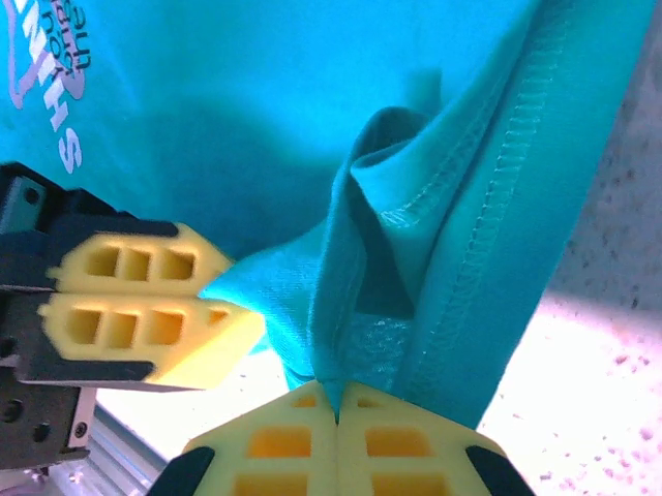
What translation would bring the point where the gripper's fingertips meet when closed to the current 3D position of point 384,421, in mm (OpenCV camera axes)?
(8, -5, -21)

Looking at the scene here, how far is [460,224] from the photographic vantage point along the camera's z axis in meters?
0.099

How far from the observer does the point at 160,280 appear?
0.123 meters

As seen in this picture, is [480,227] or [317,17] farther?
[317,17]

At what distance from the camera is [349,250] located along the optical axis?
0.335ft

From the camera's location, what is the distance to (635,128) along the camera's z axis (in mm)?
95

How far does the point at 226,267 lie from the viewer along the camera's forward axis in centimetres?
12.7

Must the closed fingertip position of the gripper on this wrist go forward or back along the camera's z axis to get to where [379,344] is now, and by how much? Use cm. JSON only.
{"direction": "forward", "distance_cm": 2.6}

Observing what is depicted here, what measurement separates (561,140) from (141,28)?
0.671 ft

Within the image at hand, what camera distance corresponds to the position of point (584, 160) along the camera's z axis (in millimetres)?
95

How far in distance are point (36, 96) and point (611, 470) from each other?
0.395 meters

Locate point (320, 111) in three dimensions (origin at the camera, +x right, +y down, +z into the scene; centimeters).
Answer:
(-0.5, -5.1, 14.7)

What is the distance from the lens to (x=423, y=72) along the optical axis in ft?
0.400

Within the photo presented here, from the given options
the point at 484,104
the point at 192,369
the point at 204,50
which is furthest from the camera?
the point at 204,50

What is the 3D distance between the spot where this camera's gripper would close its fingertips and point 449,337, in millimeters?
32

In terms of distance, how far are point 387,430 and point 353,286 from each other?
0.134 feet

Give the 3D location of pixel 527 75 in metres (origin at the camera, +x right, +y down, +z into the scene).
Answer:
(0.046, -0.042, 0.095)

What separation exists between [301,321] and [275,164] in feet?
0.279

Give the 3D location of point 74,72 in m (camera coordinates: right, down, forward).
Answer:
(-0.164, -0.115, 0.256)

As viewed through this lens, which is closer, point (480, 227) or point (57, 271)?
point (480, 227)

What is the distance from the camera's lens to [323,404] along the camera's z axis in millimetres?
79

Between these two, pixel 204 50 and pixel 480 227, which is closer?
pixel 480 227

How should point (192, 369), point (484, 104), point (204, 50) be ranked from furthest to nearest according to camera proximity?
point (204, 50), point (192, 369), point (484, 104)

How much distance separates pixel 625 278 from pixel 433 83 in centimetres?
7.5

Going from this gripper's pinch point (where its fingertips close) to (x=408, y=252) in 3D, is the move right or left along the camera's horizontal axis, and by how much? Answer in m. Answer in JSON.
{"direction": "right", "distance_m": 0.018}

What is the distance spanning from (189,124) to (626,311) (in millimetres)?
187

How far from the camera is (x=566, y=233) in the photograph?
0.098m
